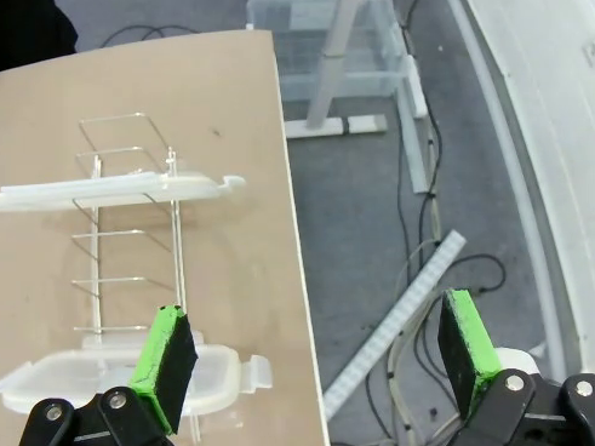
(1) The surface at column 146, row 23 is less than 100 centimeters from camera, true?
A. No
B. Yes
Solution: A
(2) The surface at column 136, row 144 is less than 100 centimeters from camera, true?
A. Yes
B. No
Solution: A
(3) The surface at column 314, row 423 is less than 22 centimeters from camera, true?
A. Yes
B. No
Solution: B
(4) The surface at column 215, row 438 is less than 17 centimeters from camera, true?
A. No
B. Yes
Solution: A
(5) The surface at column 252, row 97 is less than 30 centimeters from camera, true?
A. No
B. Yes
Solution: A
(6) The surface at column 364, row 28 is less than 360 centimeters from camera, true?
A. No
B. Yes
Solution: B
